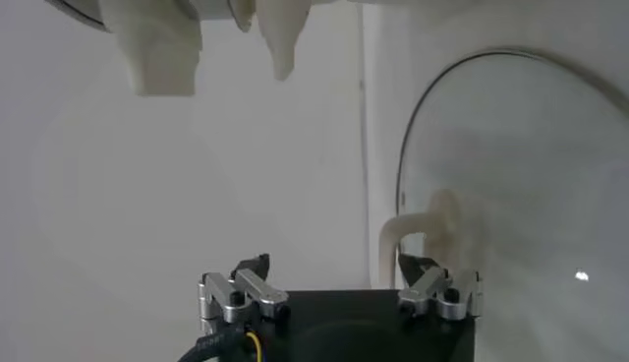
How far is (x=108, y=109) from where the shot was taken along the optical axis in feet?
1.453

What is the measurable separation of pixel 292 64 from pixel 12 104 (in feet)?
1.594

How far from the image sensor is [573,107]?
14.7cm

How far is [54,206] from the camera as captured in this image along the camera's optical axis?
18.35 inches

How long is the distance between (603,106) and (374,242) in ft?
1.278

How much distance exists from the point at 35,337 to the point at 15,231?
0.183 meters

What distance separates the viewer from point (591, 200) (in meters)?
0.142

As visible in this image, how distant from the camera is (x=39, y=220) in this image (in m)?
0.469

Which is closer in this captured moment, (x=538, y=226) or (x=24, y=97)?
(x=538, y=226)

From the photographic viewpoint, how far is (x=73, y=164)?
45.5 centimetres

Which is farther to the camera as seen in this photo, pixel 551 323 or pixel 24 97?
pixel 24 97

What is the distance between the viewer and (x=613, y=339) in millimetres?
139

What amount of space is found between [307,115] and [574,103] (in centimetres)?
36.8

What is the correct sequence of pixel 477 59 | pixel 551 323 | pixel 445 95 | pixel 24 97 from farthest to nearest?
pixel 24 97
pixel 445 95
pixel 477 59
pixel 551 323

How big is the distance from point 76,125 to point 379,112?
41.6 centimetres

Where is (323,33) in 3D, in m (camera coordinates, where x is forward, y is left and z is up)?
(0.456, -0.009, 0.212)

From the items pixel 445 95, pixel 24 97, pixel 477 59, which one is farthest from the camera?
pixel 24 97

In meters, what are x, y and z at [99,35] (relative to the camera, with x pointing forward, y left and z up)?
(0.418, 0.285, 0.194)

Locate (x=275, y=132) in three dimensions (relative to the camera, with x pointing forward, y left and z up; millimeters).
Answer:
(482, 63, 77)

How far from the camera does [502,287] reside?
0.677ft

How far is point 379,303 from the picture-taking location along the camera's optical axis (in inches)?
6.35

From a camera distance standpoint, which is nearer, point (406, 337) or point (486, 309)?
point (406, 337)

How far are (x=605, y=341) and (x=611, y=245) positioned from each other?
0.147 ft
